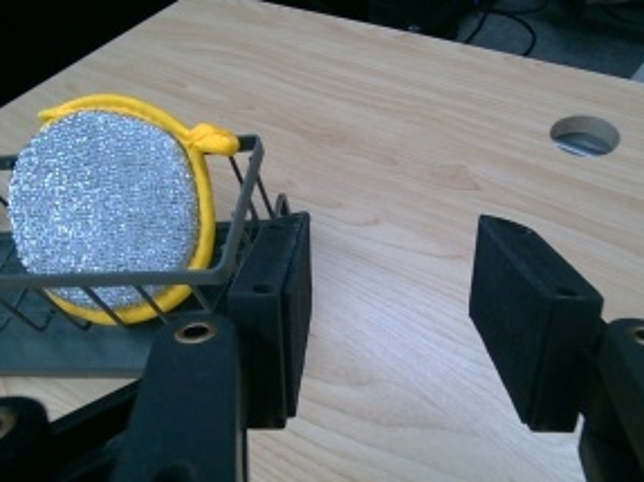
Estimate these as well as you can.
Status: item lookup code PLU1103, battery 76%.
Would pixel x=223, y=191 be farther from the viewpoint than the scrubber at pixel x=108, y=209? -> Yes.
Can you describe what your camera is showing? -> My open black gripper is over a light wood-grain tabletop, with a sparkly silver scrubbing pad edged in yellow sitting in a dark wire rack on the left.
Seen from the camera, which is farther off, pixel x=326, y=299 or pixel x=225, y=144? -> Pixel x=326, y=299.
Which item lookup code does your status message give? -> The item lookup code is PLU1103.
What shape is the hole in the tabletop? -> Round.
